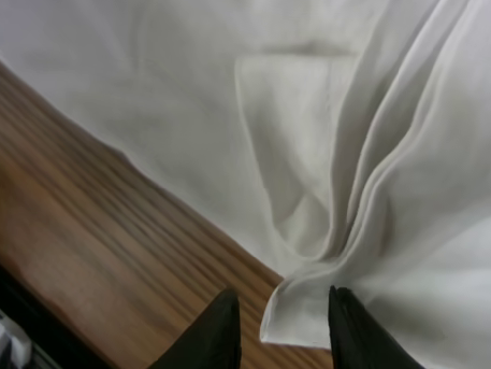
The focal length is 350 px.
Q1. what's the side-to-side gap from the fingers to the white cloth located at 387,123
Reply in plain English.
A1. Close to 1.0 in to the right.

Q2. fingertips to the white cloth located at 387,123, forward component along the gripper's axis only? Reply in plain English.
A2. 0.6 in more.

